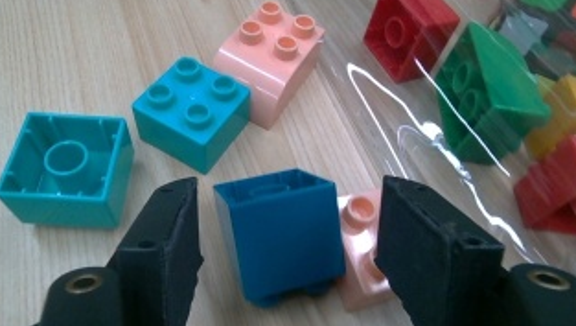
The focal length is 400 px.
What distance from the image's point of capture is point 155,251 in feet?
0.211

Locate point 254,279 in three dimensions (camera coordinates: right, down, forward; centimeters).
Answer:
(-0.9, 3.3, 11.1)

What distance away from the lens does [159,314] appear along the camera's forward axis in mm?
66

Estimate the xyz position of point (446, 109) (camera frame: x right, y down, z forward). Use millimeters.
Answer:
(67, -23, 177)

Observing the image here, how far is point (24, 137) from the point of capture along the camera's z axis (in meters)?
0.119

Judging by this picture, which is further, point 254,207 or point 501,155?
point 501,155

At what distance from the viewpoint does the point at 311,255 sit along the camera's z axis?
0.114 metres

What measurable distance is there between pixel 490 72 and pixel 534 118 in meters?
0.022

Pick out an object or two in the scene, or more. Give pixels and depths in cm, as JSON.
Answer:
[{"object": "pink brick", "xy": [363, 253], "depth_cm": 11.8}, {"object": "dark blue brick", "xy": [280, 234], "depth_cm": 11.2}]

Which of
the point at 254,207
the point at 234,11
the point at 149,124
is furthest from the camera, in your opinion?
the point at 234,11

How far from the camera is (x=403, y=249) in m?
0.085

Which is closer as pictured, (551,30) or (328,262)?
(328,262)

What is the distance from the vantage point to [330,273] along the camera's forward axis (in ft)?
0.382

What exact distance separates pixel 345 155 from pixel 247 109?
43mm

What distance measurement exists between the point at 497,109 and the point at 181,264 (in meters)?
0.122

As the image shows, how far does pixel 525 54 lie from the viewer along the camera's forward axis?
176 millimetres

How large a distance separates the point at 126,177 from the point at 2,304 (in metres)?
0.053

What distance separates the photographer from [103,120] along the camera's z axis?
0.417ft
